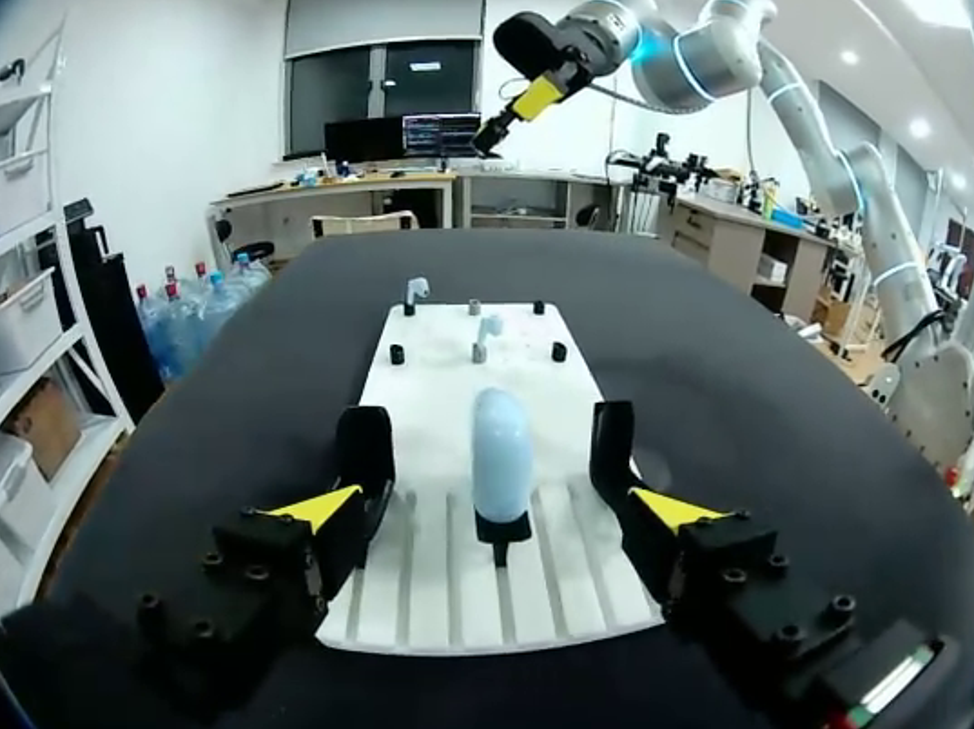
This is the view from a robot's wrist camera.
Across, is the case at pixel (501, 450) bigger than 0.9 centimeters? Answer yes or no.
Yes.

